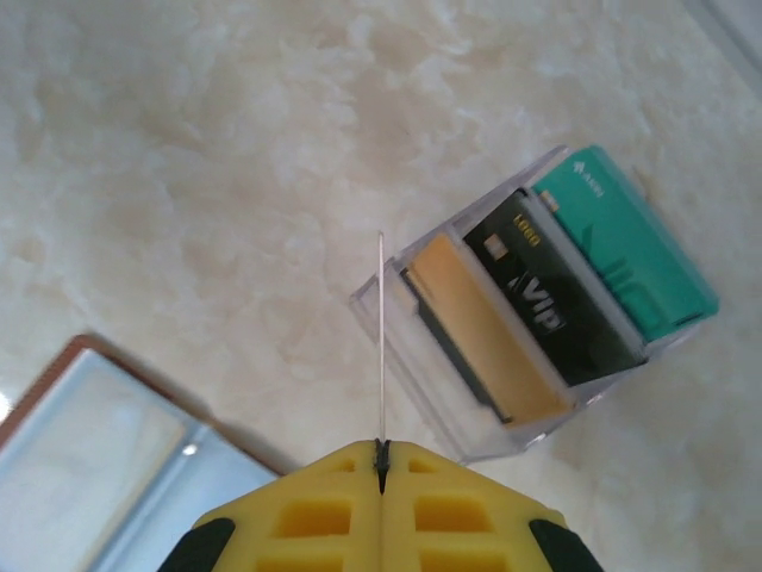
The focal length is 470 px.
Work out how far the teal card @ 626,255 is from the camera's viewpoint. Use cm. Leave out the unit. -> 21
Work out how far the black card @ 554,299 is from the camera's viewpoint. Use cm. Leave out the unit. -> 21
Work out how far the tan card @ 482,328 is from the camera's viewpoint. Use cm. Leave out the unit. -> 21
